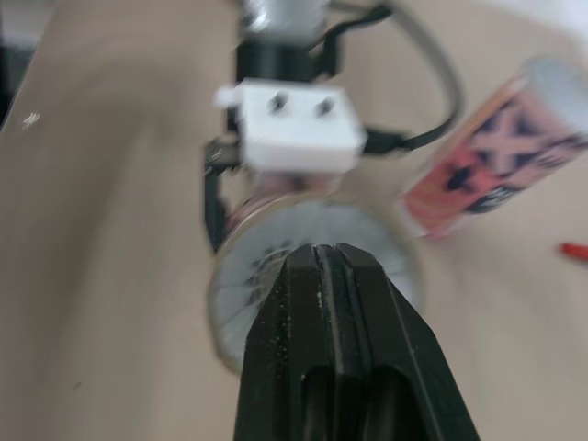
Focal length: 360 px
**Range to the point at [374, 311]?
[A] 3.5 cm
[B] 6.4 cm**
[B]

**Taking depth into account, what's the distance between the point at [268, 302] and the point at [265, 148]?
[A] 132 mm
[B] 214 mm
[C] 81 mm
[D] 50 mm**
[C]

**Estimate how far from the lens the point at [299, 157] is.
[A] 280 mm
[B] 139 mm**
[B]

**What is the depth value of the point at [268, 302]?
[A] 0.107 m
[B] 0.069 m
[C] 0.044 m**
[B]

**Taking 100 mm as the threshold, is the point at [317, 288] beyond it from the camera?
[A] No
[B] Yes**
[A]

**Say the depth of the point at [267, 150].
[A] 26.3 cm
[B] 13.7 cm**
[B]

